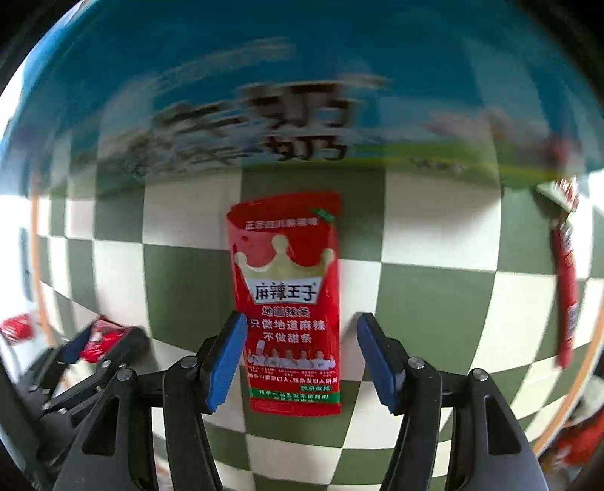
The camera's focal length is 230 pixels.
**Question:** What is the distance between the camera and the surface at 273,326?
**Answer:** approximately 0.118m

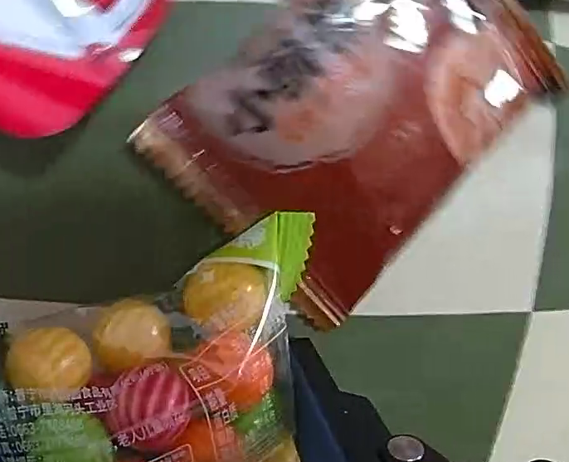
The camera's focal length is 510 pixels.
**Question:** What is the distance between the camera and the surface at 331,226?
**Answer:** approximately 0.109m

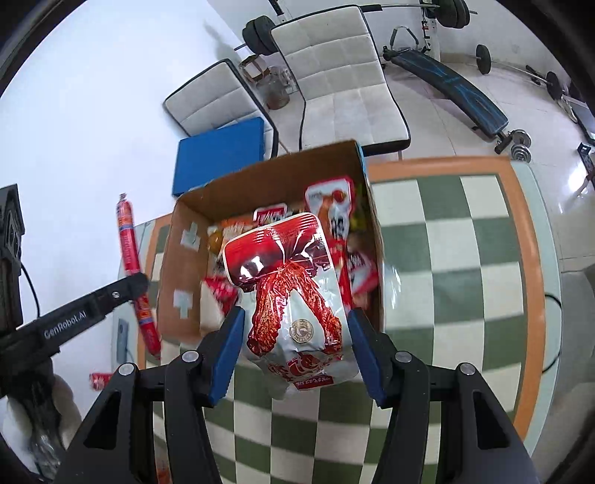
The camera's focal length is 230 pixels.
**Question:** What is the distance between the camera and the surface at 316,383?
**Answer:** approximately 0.122m

